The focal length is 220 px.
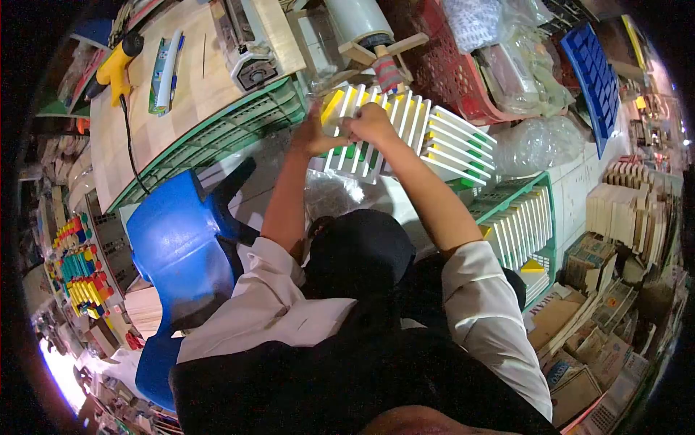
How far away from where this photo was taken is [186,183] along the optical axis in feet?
1.08

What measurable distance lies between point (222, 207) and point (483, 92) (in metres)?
0.56

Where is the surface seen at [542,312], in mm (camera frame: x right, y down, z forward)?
(937, 465, 762)

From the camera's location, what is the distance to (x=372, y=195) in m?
0.67

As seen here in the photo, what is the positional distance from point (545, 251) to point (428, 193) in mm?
680

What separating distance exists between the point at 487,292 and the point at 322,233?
25.0 cm

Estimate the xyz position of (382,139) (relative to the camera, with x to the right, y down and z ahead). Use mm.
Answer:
(38, -125, 328)

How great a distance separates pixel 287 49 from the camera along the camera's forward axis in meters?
0.28

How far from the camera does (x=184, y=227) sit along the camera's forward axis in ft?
1.11

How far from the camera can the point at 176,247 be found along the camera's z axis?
33.8 centimetres

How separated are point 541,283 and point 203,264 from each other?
1.05 meters

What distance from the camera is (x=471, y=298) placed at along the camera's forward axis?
8.89 inches

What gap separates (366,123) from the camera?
0.34 meters

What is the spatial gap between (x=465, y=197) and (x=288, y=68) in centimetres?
67.0

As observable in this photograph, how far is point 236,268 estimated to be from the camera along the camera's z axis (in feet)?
1.33

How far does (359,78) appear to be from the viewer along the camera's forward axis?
58.8 cm

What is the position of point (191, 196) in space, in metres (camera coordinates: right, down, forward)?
(-0.312, -0.045, 0.332)
